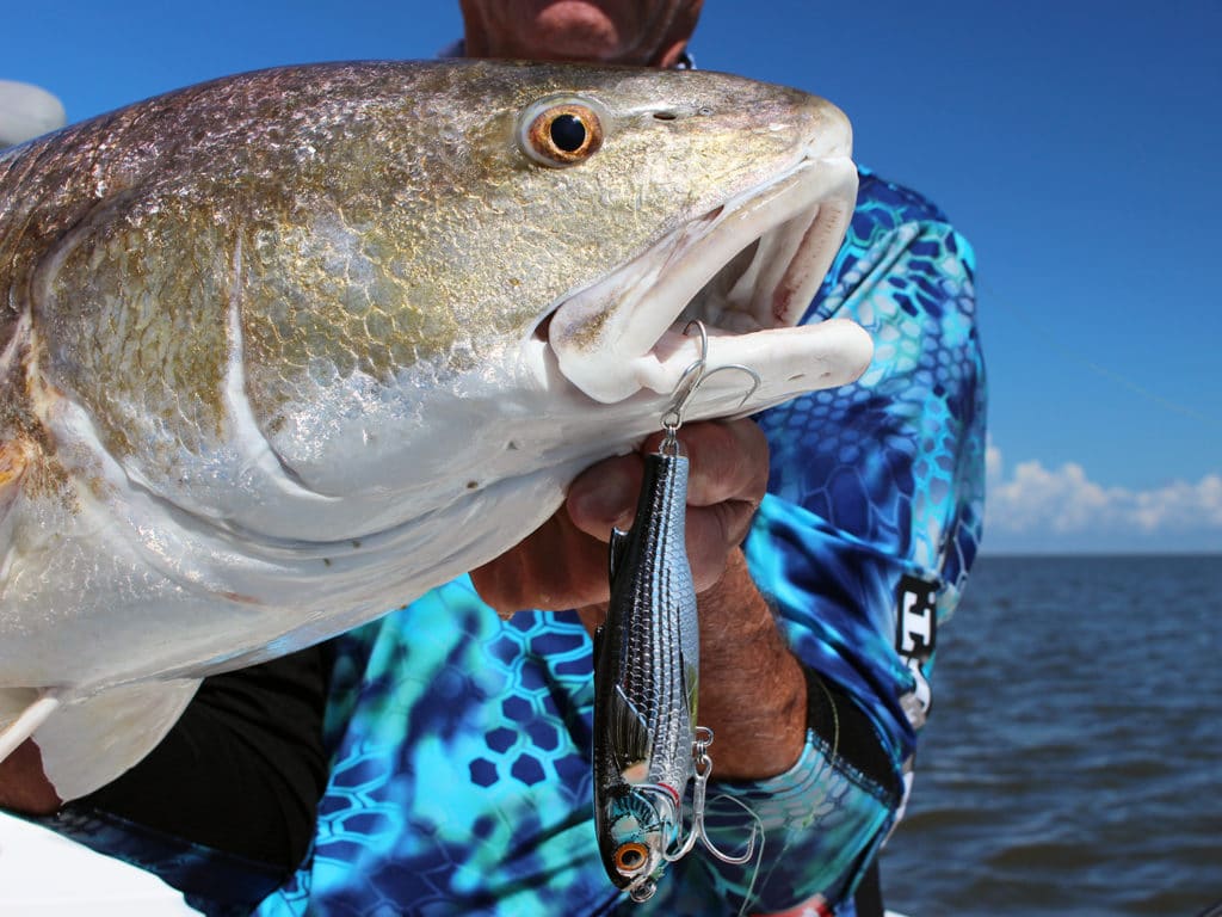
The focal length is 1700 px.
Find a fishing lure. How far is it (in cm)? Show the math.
Pixel: (653, 679)
Endpoints: (639, 900), (697, 322)
Size in pixels = sqrt((697 - 639)**2 + (900 - 322)**2) = 581 px
True size ~ 15.5 cm
Distance = focal length * true size / size in pixels = 1700 * 15.5 / 581 = 45.4 cm
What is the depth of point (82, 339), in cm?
48.9
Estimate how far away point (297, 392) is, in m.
0.476
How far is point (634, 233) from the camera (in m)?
0.462
